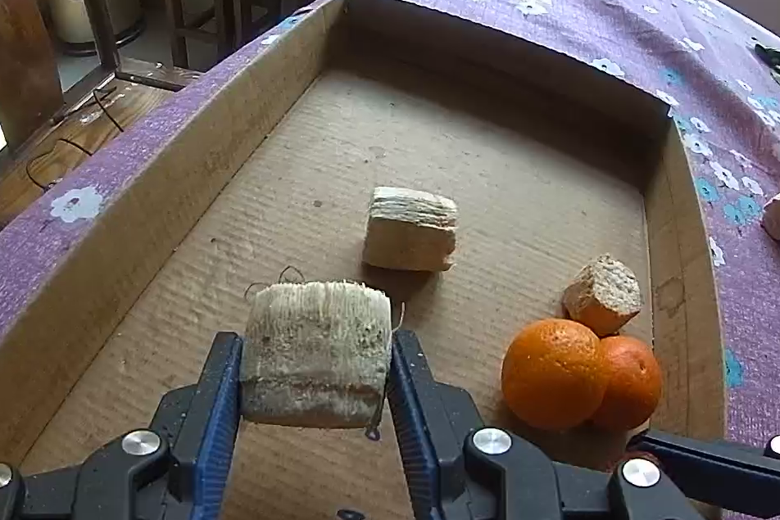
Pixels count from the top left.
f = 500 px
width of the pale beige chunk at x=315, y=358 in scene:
3.2 centimetres
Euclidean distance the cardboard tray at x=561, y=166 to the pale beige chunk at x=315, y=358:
19.2 centimetres
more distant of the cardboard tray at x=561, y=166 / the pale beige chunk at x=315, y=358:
The cardboard tray
